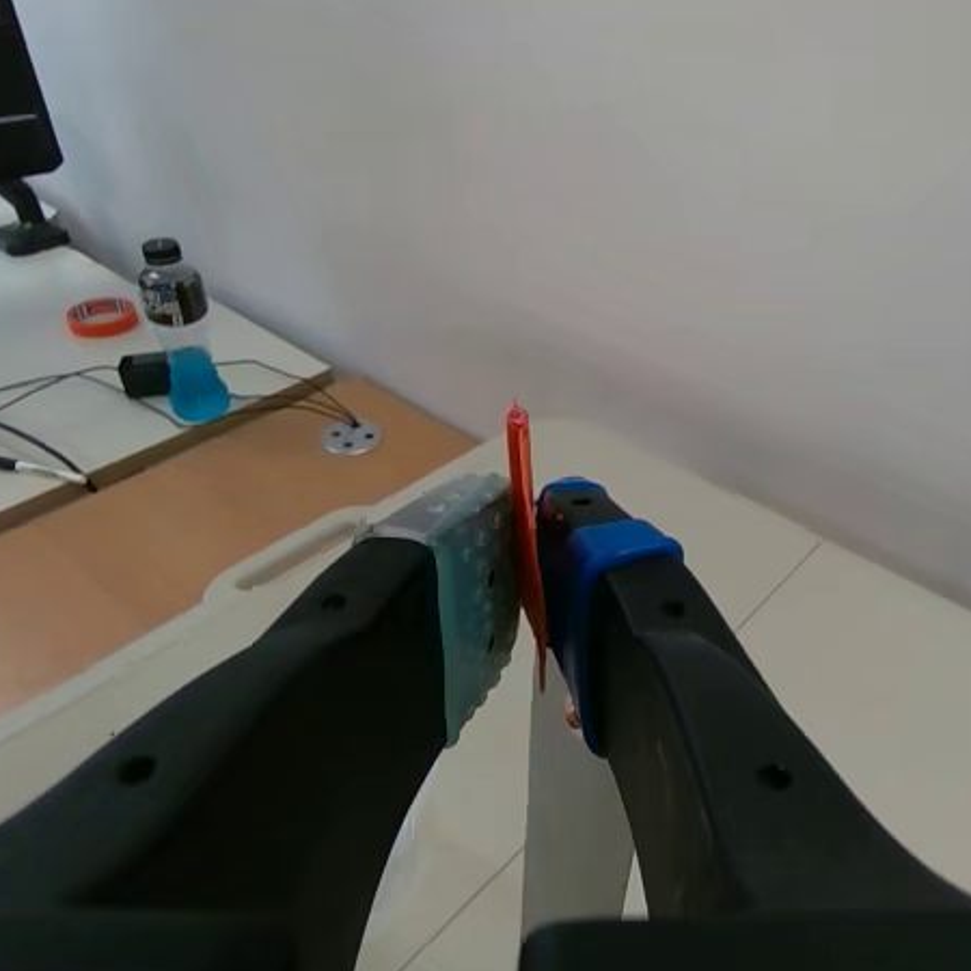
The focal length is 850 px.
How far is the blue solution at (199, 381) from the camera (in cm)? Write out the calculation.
Actual size ~ 9.2 cm
Edge pixels: (199, 348), (199, 421)
Size in the image = 421 - 348 = 73 px
Depth = focal length * actual size / size in the image = 850 * 9.2 / 73 = 107.1 cm
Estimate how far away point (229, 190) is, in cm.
116.3
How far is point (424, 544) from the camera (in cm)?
10.3
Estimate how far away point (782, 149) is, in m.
0.66
